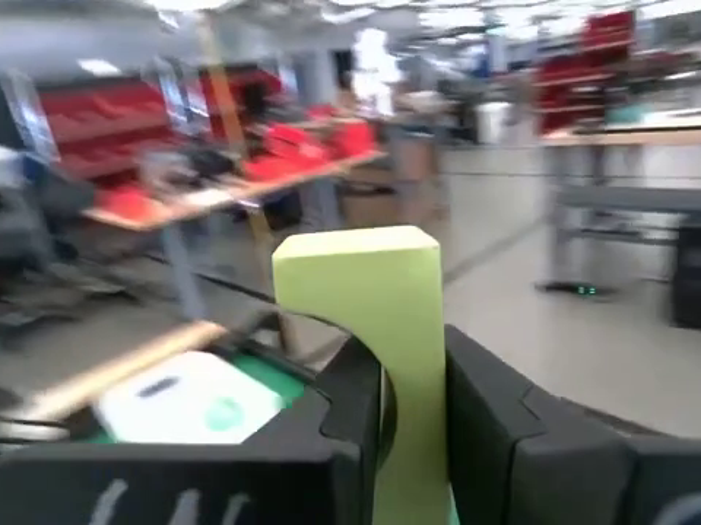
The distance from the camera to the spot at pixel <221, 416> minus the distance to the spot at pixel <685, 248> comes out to -1.58 metres.
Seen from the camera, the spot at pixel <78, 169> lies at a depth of 3.40 metres.
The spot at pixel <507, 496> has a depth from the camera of 0.06 metres.
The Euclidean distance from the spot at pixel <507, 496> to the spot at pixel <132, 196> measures 2.73 metres.
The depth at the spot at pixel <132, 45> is 3.68 metres.
